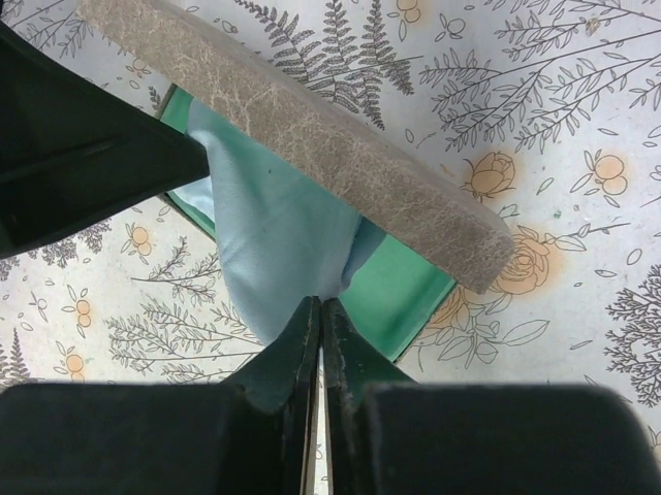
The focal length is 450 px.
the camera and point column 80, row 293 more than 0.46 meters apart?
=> No
